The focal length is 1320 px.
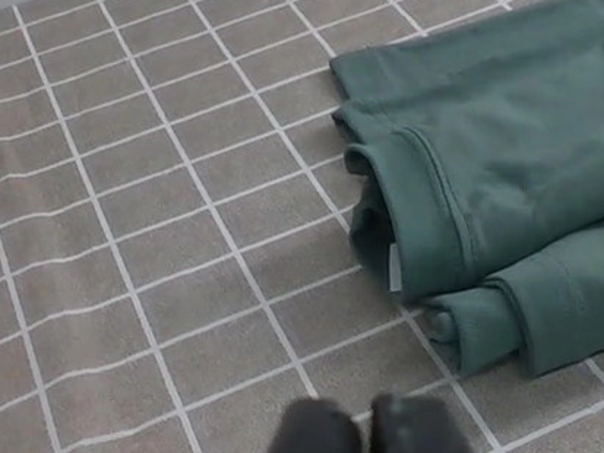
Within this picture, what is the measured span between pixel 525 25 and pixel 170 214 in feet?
0.677

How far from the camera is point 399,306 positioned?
1.746 feet

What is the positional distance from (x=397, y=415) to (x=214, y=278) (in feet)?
1.510

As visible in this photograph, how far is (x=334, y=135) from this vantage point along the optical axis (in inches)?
25.05

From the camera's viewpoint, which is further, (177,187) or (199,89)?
(199,89)

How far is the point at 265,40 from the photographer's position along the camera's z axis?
0.723 m

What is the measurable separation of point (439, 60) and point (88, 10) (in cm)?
24.3

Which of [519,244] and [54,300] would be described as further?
[54,300]

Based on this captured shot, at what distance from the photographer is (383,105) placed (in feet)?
2.087

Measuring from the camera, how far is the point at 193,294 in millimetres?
565

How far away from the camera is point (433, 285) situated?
504mm

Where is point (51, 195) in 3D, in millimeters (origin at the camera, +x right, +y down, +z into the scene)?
(-121, -15, 643)

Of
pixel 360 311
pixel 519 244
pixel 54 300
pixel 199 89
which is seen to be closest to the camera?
pixel 519 244

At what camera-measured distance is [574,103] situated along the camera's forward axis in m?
0.568

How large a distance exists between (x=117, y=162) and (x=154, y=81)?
0.076m

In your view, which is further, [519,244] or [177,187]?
[177,187]

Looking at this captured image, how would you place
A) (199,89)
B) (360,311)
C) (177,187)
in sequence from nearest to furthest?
(360,311) → (177,187) → (199,89)

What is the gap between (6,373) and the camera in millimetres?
549

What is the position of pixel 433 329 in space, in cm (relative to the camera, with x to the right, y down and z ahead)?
(4.7, 3.7, 47.2)

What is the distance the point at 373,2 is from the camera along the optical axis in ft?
2.402

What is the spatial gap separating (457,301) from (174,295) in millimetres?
146

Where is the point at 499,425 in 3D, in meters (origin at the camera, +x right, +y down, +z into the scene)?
(0.070, 0.071, 0.473)

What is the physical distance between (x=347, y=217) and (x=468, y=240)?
0.312 feet
